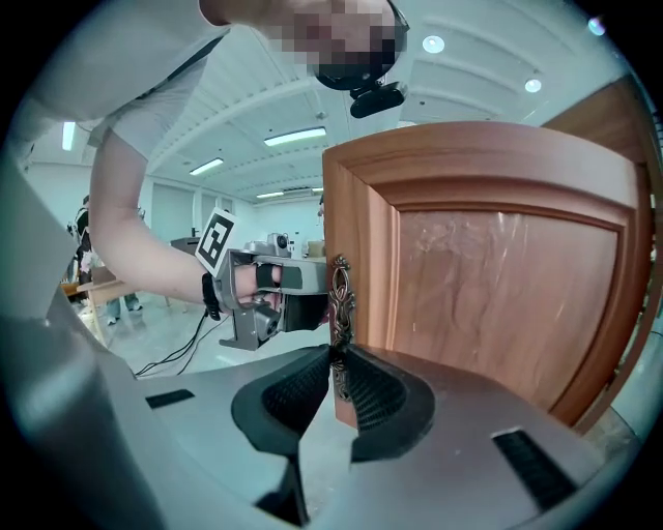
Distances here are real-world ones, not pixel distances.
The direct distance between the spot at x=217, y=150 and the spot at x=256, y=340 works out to 4614 mm.
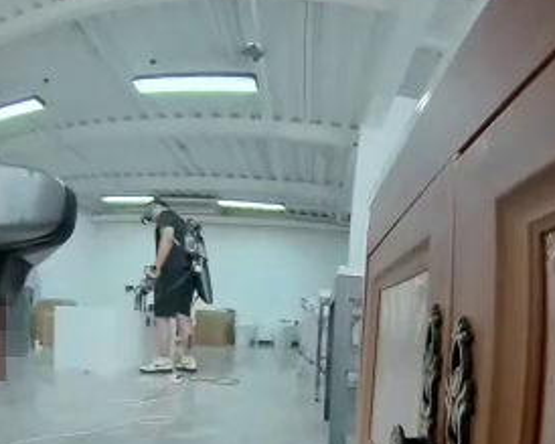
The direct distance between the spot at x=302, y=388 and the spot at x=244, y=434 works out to 1162 mm.
